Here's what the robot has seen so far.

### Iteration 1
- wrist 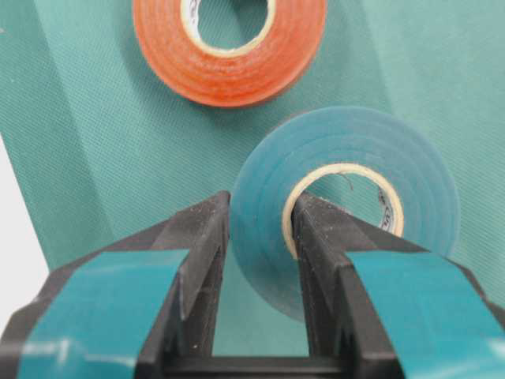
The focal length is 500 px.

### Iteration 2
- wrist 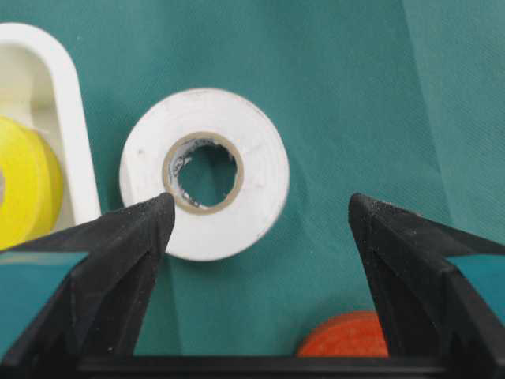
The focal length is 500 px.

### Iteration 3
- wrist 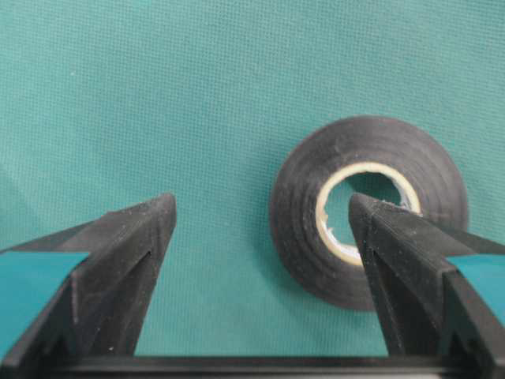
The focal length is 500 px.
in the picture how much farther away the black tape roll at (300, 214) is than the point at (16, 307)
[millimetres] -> 90
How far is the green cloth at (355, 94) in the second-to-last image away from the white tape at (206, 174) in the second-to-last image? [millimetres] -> 80
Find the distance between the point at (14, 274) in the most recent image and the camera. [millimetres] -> 97
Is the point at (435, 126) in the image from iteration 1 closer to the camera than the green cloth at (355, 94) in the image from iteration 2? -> Yes
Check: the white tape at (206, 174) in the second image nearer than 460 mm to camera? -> Yes
